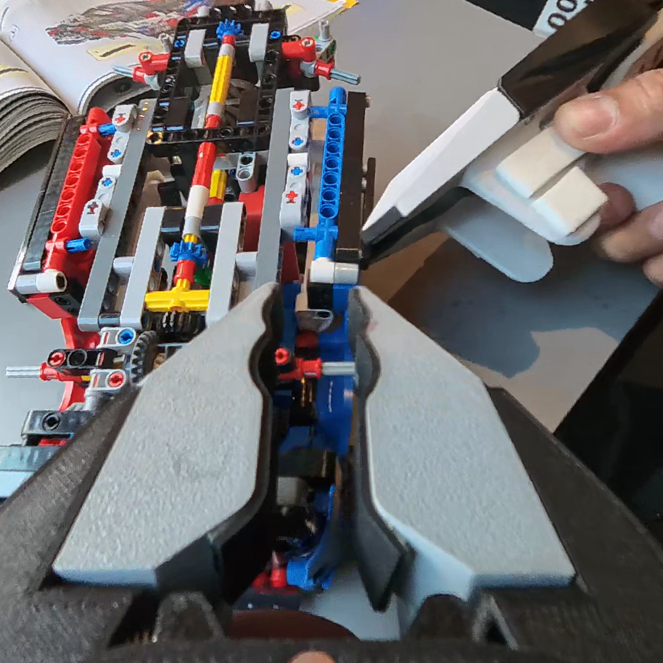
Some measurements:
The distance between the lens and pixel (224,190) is 199 millimetres.
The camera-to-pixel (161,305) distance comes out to 169 millimetres.
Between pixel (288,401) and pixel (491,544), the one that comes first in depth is pixel (491,544).
